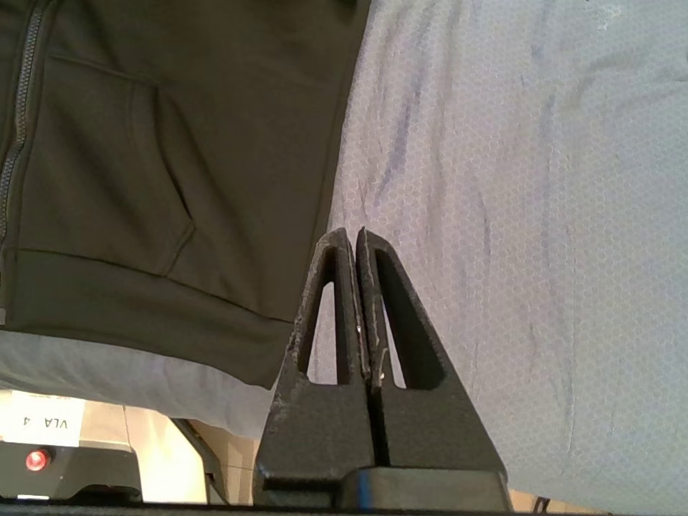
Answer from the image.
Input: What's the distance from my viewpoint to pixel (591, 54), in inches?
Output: 16.2in.
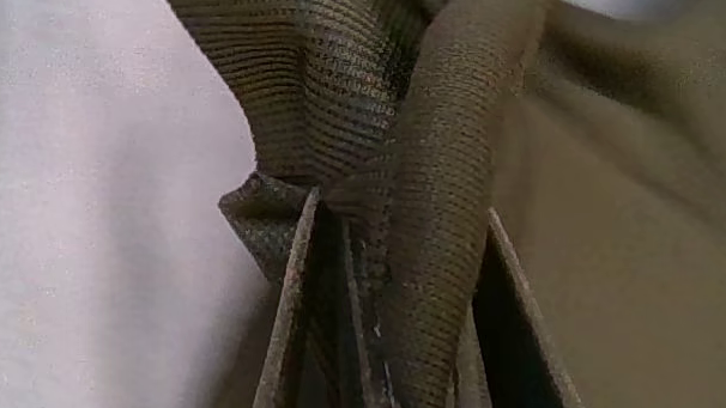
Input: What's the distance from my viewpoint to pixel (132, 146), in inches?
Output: 10.3in.
